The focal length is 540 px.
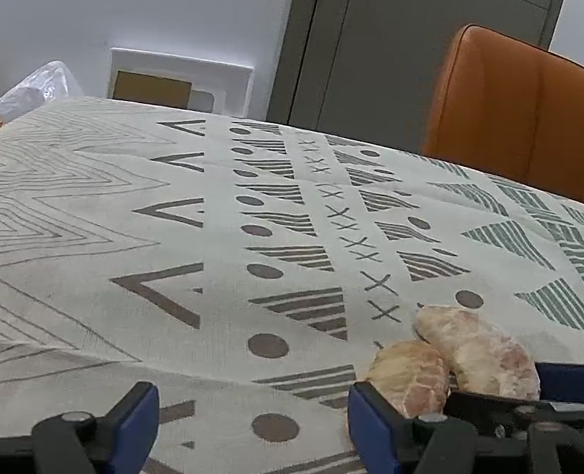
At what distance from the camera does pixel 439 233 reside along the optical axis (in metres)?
0.383

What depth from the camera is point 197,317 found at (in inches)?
9.38

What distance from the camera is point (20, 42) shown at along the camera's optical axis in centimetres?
152.6

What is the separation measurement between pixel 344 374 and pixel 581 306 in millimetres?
208

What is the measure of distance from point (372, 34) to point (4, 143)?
57.39 inches

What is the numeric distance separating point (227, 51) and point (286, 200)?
1376mm

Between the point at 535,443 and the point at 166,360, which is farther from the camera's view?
the point at 166,360

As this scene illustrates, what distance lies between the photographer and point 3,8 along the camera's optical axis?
146.2cm

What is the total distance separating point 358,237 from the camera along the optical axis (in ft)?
1.122

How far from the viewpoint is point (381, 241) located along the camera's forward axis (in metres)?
0.340

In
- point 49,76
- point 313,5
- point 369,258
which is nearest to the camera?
point 369,258

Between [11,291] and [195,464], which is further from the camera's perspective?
[11,291]

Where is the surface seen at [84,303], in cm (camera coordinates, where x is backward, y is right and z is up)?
(-22.4, -9.2, -2.9)

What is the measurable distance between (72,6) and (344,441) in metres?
1.694

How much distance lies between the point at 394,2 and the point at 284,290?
5.084ft

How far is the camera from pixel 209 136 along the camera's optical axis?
1.481ft

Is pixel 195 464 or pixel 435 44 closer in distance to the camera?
pixel 195 464

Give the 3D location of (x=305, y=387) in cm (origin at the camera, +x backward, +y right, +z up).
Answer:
(-22.0, 0.6, -6.3)

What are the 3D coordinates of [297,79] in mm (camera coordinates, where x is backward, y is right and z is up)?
(-1669, 20, 506)

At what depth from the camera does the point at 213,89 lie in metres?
1.641

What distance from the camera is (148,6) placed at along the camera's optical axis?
4.992ft

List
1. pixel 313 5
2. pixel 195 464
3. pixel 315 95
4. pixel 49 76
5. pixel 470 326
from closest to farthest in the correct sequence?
pixel 195 464, pixel 470 326, pixel 49 76, pixel 313 5, pixel 315 95

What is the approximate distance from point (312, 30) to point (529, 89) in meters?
0.957
